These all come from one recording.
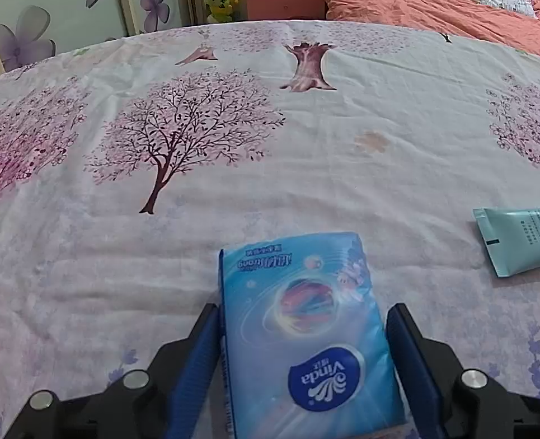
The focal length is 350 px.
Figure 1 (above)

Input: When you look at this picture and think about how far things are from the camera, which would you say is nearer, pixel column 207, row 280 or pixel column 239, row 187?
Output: pixel column 207, row 280
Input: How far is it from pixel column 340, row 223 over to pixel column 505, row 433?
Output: 0.11 m
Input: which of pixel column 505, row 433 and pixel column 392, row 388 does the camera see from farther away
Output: pixel column 392, row 388
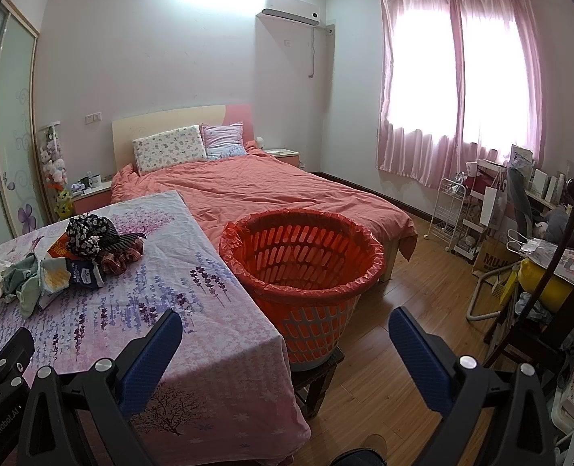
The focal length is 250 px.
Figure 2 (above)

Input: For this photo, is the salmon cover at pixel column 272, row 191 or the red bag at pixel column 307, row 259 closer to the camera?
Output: the red bag
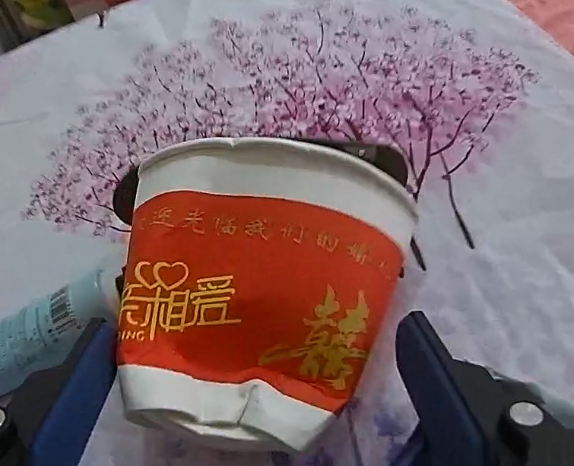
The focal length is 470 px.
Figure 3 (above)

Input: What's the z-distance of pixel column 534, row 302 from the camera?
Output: 0.14 m
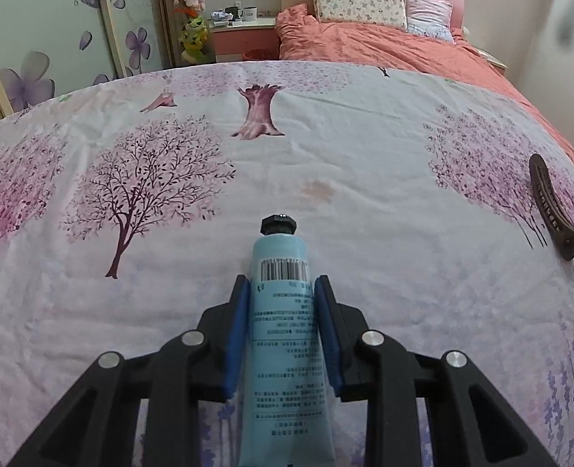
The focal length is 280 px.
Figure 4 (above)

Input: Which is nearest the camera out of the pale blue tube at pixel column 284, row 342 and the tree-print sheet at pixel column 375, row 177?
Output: the pale blue tube
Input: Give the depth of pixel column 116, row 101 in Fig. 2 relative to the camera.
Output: 1.70 m
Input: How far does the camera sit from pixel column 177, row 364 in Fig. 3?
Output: 0.11 m
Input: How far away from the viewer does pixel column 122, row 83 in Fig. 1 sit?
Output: 0.27 m
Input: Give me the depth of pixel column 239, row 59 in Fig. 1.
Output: 0.27 m
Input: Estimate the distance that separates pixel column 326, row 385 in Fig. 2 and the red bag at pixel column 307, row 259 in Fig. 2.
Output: 0.37 m
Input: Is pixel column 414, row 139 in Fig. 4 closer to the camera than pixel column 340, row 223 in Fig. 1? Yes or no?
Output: no
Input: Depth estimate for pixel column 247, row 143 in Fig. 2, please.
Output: 2.50 m
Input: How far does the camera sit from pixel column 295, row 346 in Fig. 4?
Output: 0.09 m
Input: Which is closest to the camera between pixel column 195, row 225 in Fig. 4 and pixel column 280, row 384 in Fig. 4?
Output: pixel column 280, row 384 in Fig. 4
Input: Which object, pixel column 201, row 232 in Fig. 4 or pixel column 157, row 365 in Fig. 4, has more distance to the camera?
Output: pixel column 201, row 232 in Fig. 4
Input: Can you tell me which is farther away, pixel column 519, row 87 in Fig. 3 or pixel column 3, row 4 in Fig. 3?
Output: pixel column 3, row 4 in Fig. 3
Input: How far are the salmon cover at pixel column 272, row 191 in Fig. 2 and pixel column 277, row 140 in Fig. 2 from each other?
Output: 1.69 m
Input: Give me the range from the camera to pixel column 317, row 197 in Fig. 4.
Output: 0.16 m
